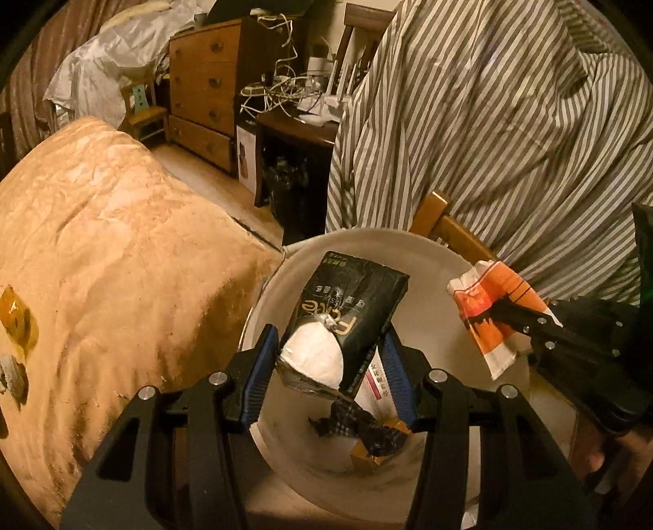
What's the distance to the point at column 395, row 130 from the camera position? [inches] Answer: Somewhere near 20 in.
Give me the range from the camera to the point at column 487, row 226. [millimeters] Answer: Maybe 518 mm.
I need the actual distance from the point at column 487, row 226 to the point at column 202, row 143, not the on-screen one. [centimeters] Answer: Just about 142 cm.
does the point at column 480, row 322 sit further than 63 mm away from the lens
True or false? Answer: true
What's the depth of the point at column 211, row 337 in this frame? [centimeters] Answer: Looks like 21 cm.
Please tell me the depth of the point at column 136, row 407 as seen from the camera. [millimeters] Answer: 51 mm from the camera.
